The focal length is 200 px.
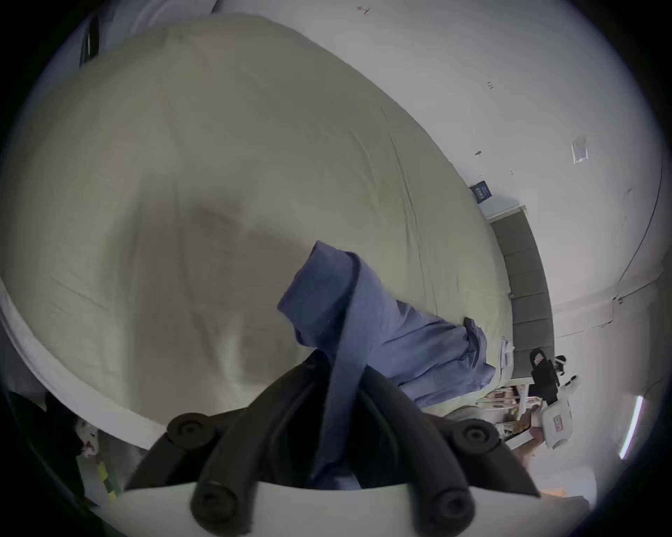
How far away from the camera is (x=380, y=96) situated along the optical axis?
0.544 m

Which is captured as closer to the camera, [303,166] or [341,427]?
[341,427]

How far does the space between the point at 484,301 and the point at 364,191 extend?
602 millimetres

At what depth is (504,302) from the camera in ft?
2.666

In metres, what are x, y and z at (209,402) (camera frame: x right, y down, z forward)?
(-0.097, 0.102, 0.109)

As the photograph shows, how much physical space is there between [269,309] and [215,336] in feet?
0.168

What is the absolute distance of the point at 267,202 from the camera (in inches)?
7.17

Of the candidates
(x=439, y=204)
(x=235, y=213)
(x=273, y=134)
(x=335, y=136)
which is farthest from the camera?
(x=439, y=204)

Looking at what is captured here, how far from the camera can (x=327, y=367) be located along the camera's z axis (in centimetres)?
9.0

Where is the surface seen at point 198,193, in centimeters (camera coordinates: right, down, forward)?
(-12.3, -6.7, 14.1)

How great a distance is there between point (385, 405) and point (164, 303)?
15.5cm

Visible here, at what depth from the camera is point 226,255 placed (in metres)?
0.148

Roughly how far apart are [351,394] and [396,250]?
0.799 feet

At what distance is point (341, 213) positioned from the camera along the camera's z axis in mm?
239

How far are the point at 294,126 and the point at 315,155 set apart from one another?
0.190 feet

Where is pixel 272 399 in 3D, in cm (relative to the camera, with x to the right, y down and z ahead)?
(-2.4, 4.9, 6.2)

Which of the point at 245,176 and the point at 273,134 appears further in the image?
the point at 273,134

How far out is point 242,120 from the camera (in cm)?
18.0

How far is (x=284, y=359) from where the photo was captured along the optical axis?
0.513 feet

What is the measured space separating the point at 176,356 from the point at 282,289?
107 mm

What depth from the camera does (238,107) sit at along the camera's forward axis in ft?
0.590

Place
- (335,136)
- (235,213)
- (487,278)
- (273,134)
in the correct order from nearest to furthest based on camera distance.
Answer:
(235,213) → (273,134) → (335,136) → (487,278)

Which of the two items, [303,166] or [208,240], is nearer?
[208,240]
